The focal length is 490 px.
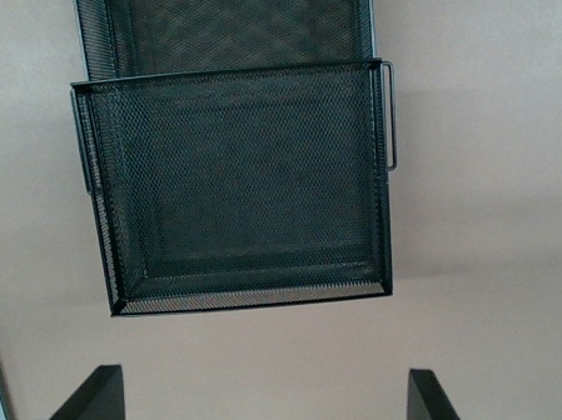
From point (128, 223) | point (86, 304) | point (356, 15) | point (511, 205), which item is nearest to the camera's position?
point (128, 223)

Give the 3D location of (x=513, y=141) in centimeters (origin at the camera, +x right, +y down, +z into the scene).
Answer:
(26.3, -7.7, 53.3)

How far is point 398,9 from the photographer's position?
1.671 ft

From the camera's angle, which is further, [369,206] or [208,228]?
[208,228]

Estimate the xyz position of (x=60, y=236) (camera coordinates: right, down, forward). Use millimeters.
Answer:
(-255, 31, 571)

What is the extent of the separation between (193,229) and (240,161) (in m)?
0.095

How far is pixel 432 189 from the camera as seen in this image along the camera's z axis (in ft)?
1.795

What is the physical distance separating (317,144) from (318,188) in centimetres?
4.9

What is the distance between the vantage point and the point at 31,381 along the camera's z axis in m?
0.610

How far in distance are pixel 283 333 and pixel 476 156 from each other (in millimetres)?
306

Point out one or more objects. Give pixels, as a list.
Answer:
- black wire-mesh basket (238, 153)

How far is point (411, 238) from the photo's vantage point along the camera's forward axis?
0.559 metres

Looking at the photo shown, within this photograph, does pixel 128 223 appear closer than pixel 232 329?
Yes

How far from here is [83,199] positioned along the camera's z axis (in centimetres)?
56.1

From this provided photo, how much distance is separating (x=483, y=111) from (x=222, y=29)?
30.1 centimetres

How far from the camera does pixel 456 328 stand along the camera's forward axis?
1.904 feet

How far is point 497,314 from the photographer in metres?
0.575

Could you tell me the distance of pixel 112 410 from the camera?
145mm
